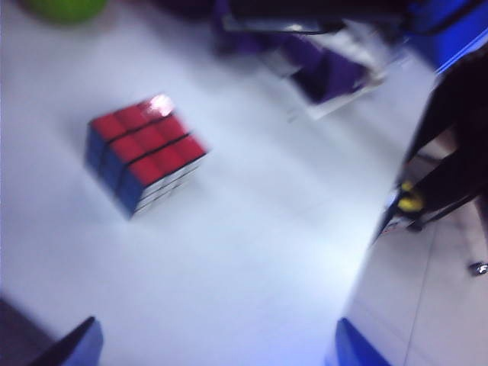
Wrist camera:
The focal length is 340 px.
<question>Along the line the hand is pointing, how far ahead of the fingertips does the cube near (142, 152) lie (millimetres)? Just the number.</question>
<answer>143</answer>
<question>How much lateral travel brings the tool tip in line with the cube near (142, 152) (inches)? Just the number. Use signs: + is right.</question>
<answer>-2.5</answer>
